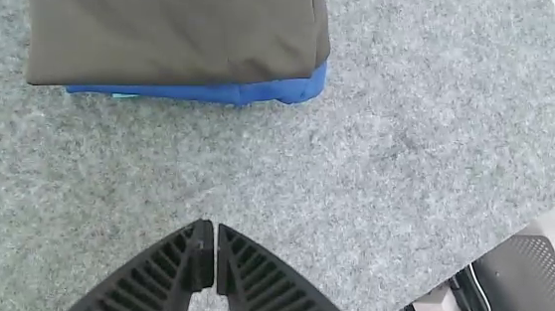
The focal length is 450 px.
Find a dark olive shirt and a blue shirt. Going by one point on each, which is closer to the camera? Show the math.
Dark olive shirt: pixel (172, 1), depth ≈ 22.5 cm
Blue shirt: pixel (218, 93), depth ≈ 25.2 cm
Compare the depths: 22.5 < 25.2
Closer: dark olive shirt
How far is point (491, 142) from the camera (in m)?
0.355
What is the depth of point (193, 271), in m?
0.121
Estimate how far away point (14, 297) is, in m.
0.238
